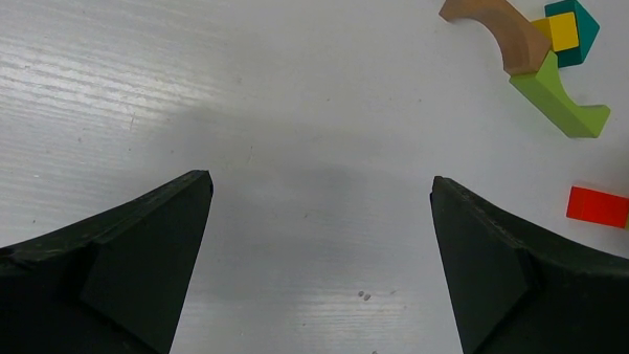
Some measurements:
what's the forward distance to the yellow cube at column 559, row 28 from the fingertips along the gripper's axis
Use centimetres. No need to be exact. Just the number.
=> 16
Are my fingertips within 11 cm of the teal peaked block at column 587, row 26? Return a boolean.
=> False
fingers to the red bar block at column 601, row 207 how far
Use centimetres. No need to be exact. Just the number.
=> 28
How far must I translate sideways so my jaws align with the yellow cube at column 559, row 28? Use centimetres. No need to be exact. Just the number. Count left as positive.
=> -16
